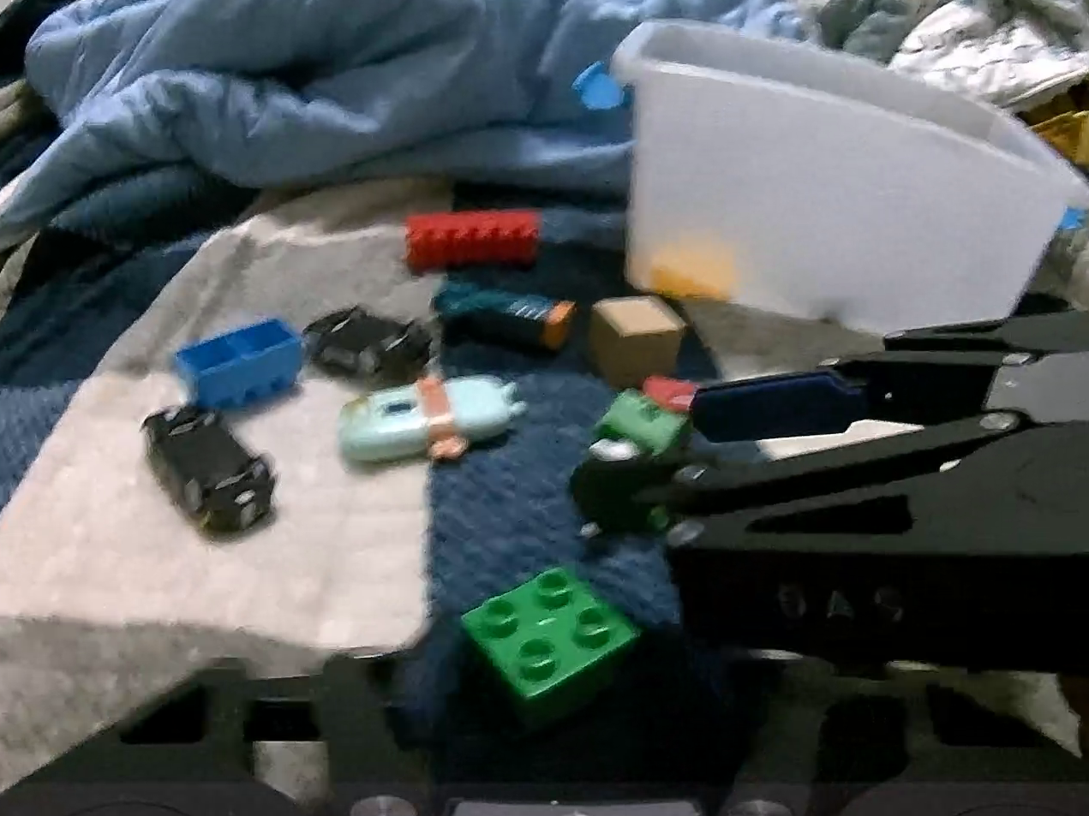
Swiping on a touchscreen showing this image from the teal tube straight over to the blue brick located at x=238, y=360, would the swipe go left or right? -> left
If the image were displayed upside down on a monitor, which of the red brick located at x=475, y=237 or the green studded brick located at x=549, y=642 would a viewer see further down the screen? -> the red brick
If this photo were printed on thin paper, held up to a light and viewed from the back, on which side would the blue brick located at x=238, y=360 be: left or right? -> right
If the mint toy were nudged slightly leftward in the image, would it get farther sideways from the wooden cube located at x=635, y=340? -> yes
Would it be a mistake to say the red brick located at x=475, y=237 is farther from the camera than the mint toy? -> no
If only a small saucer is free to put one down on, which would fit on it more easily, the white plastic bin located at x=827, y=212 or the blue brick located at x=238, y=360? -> the blue brick
